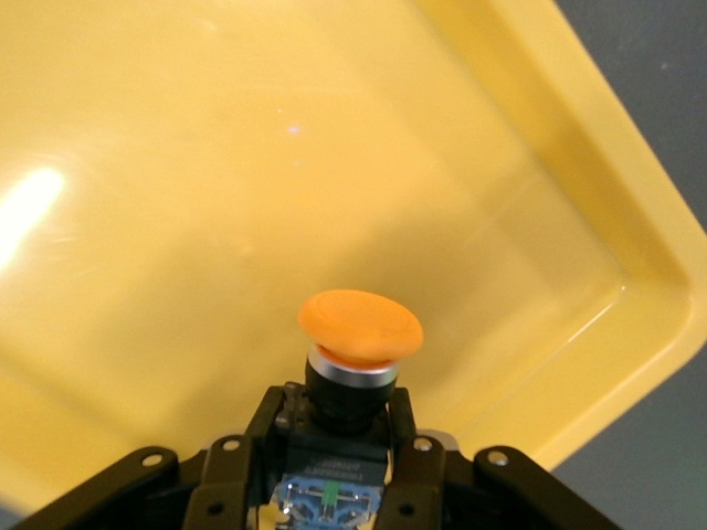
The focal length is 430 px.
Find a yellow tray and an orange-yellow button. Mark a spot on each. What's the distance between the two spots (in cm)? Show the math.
Yellow tray: at (214, 162), depth ≈ 15.9 cm
Orange-yellow button: at (361, 328), depth ≈ 13.0 cm
Offset in the image plane ≈ 7.9 cm
Depth offset = 15.9 - 13.0 = 2.9 cm
Total distance = sqrt(offset in the image plane^2 + depth offset^2) = sqrt(7.9^2 + 2.9^2) = 8.4 cm
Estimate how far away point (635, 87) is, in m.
0.17
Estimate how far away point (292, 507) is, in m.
0.13
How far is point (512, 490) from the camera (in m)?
0.10
